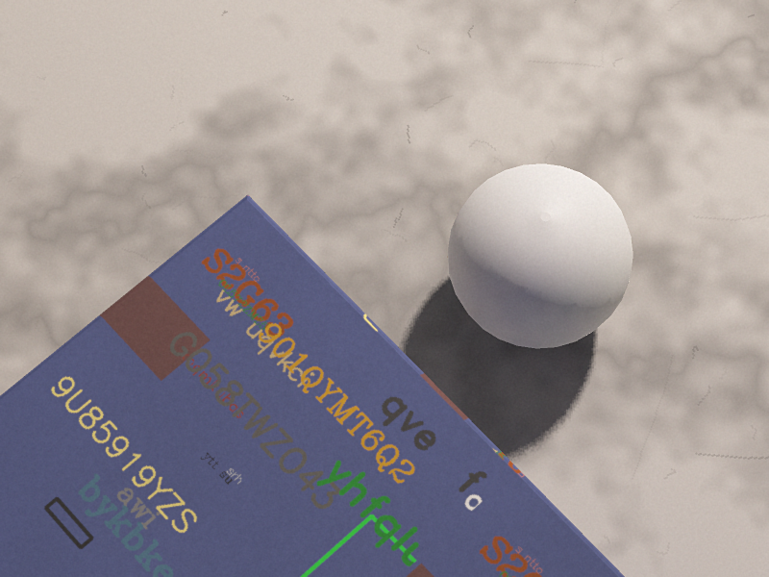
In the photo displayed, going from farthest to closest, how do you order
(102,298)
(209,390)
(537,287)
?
(102,298), (537,287), (209,390)

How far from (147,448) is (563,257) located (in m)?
0.194

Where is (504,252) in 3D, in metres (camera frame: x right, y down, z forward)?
(0.027, -0.008, 0.428)

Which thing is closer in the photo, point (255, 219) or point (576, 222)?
point (255, 219)

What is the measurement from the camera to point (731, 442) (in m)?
0.451

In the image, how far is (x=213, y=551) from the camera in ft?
0.793

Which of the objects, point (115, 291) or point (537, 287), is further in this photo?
point (115, 291)

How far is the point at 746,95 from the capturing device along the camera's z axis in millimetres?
486

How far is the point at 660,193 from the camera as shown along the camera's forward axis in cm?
47.6

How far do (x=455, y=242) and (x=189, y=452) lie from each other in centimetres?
20.0

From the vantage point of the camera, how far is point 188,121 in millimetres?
486

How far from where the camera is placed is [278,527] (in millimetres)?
243

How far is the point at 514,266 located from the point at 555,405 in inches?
1.76

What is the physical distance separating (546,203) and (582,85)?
69 millimetres

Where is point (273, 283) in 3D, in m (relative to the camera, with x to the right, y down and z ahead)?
(-0.015, -0.001, 0.256)

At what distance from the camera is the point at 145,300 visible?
255 millimetres

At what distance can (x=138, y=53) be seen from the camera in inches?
19.44
